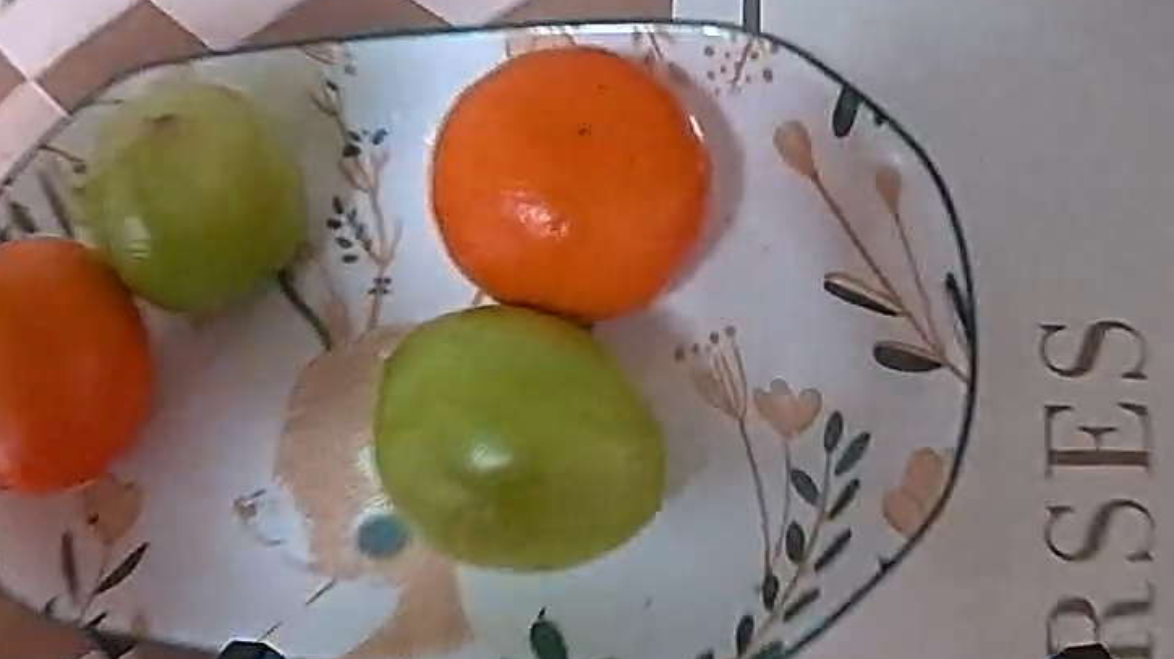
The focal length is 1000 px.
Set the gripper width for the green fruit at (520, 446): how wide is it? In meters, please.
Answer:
approximately 0.056 m
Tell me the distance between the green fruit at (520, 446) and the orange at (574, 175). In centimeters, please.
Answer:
approximately 5.6 cm
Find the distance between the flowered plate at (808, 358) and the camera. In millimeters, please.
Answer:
approximately 231 mm
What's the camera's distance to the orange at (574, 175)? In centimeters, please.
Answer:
approximately 19.9 cm
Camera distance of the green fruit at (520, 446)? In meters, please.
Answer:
approximately 0.184 m
